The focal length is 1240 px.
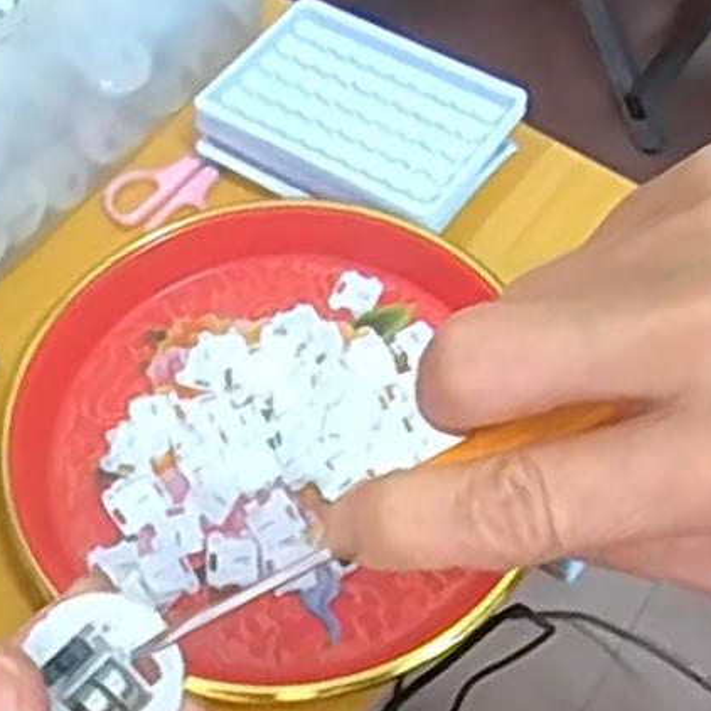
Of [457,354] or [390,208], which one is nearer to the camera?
[457,354]

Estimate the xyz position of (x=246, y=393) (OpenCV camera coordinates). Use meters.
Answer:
(-0.047, 0.016, 0.529)

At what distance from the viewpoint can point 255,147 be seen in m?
0.582

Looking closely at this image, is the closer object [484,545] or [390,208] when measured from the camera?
[484,545]

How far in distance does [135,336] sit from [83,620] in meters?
0.312

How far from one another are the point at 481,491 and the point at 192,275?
381 millimetres

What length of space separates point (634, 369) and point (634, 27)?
3.797 ft

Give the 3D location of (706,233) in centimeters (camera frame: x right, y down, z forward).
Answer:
(5.7, -2.0, 20.3)

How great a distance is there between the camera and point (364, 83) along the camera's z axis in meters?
0.606

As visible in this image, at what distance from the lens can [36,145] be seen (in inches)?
22.70

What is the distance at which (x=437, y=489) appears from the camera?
0.207m

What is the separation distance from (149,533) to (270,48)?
0.839ft

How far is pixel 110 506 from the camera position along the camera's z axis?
50.1 cm

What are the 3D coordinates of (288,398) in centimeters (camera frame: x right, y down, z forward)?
(-2.8, 1.8, 52.6)

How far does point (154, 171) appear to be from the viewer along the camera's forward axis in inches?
23.55

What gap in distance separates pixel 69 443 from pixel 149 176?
0.483 ft

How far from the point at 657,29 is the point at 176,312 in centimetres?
84.8

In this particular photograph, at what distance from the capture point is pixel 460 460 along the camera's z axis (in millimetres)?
210

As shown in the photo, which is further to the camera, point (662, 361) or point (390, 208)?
point (390, 208)

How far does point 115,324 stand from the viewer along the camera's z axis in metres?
0.553

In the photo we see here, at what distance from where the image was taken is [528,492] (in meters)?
0.199
